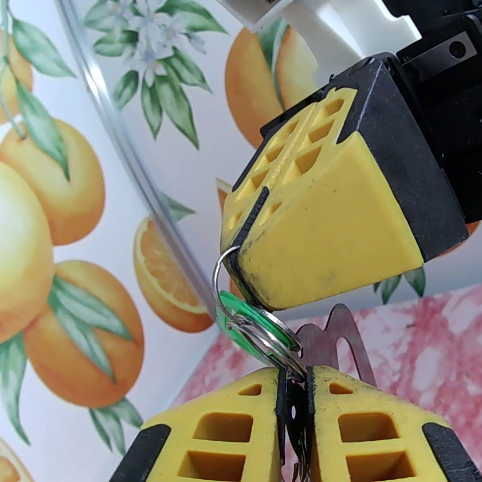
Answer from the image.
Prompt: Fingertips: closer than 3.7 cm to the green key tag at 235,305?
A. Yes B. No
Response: A

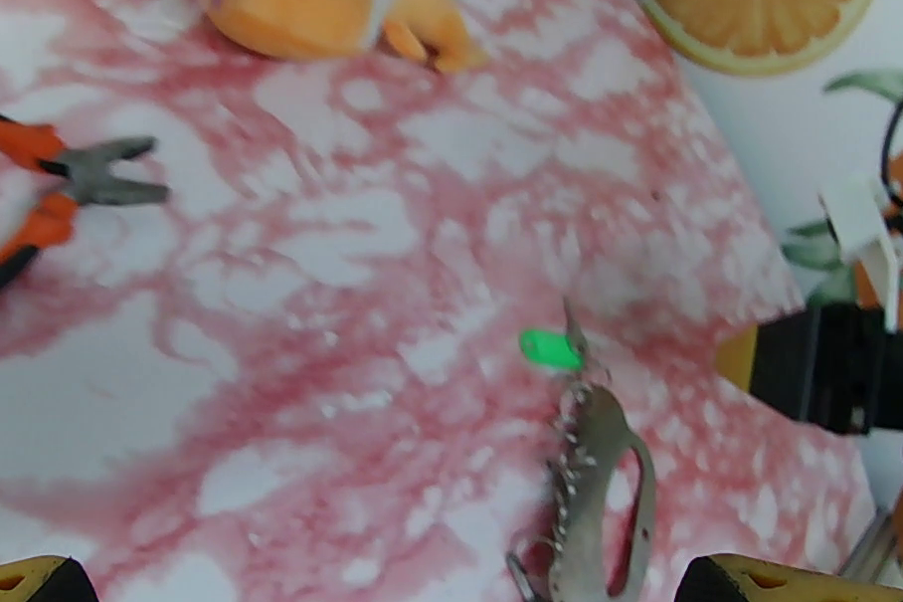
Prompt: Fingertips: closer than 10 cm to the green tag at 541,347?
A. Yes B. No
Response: B

